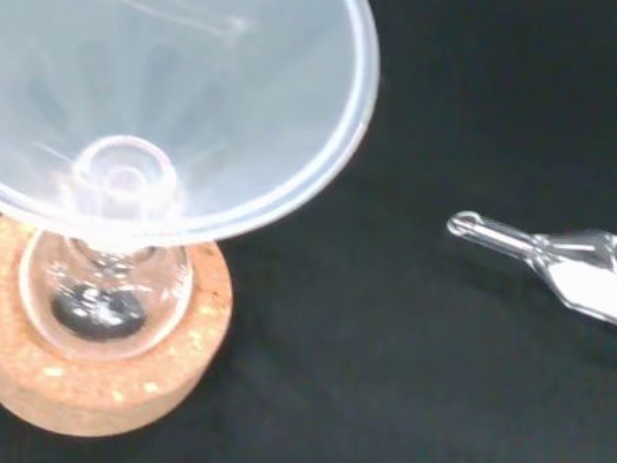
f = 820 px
Give the depth of the small flask at 99,299 relative to the camera. Measure in mm.
237
Is it the surface at 488,197 or the surface at 395,372 that's closer to the camera?
surface at 395,372
Could you estimate how far the surface at 609,353 is from the camera in mm?
343
